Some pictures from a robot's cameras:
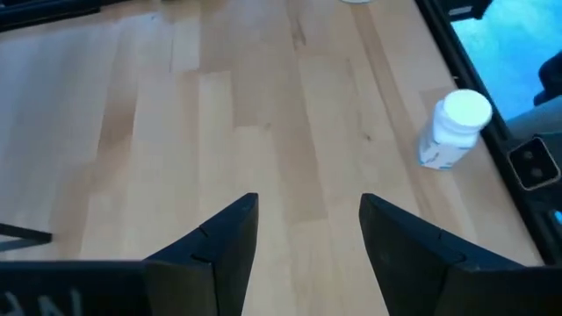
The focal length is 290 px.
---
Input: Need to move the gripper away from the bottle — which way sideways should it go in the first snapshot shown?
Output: left
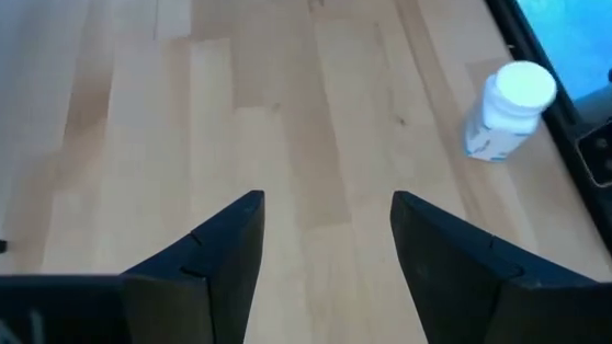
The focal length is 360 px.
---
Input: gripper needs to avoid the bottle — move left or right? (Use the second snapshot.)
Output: left
